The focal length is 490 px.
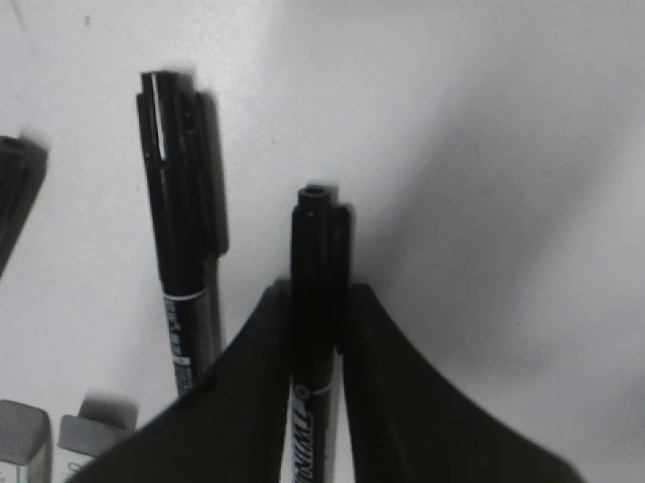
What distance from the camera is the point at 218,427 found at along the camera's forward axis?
2.61 inches

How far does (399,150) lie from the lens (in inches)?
4.08

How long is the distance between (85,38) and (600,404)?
0.144 metres

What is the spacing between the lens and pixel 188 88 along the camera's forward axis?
0.102 meters

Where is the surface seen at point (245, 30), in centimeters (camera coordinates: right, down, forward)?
(-1.5, -3.8, 9.7)

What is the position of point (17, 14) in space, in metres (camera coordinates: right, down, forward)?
(-0.061, -0.042, 0.099)

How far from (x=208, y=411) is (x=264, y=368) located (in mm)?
14

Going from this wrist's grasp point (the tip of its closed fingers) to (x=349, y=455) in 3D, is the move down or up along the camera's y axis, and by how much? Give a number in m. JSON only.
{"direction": "down", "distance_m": 0.038}

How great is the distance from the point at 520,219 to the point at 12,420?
14.3 cm

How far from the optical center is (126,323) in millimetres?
125

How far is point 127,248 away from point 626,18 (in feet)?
0.373

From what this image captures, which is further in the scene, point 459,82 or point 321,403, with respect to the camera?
point 321,403

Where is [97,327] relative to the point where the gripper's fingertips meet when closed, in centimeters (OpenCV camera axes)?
(-5.6, 0.1, 0.4)

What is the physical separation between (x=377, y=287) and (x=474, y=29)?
0.194ft

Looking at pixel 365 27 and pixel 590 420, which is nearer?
pixel 365 27

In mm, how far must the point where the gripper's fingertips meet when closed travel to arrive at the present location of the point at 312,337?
8

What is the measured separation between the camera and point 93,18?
0.322 ft

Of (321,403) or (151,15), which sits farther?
(321,403)

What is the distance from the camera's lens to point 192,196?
107 millimetres

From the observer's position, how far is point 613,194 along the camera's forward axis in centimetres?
10.4

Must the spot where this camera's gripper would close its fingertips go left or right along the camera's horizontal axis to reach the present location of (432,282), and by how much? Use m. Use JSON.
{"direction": "right", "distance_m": 0.026}

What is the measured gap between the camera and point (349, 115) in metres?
0.102

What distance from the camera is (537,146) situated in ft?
0.333

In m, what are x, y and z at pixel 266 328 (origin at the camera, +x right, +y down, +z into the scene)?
(-0.011, 0.020, 0.095)

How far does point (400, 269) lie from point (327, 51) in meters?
0.050
